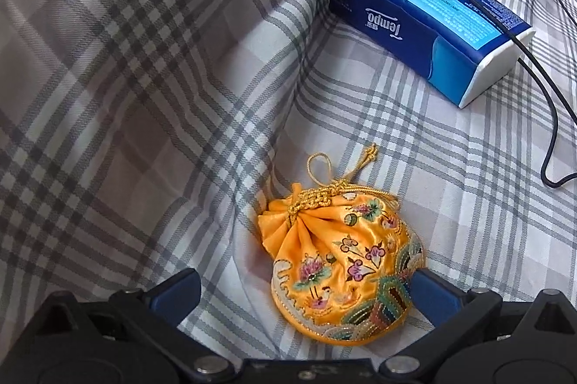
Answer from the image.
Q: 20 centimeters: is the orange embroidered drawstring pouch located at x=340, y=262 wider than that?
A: no
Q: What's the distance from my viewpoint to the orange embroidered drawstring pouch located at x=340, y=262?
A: Close to 14.4 centimeters.
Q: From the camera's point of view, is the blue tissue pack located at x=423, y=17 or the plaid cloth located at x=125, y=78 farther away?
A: The blue tissue pack is further away.
